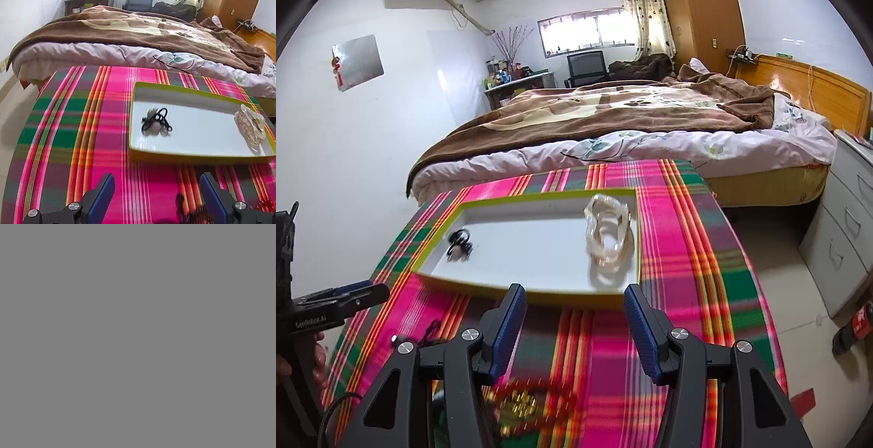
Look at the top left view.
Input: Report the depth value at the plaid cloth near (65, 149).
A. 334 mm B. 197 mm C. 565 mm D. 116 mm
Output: B
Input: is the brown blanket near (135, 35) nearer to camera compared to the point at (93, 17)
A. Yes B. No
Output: A
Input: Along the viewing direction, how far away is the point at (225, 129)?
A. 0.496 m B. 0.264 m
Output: B
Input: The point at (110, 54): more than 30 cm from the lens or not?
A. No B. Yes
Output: B
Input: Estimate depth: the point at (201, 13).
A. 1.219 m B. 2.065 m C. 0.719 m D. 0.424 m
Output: B
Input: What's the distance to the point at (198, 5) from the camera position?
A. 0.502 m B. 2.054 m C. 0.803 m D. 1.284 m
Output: B
